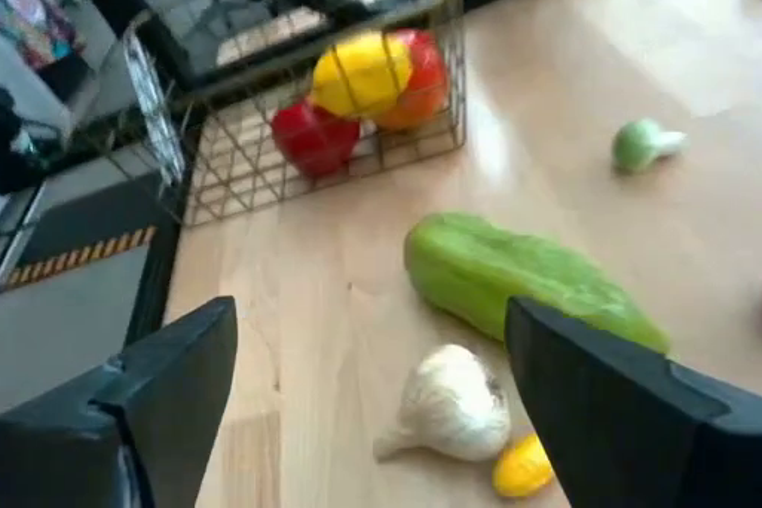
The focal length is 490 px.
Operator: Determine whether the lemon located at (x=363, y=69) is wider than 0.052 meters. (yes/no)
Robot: Yes
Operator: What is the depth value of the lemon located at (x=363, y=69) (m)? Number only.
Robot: 0.318
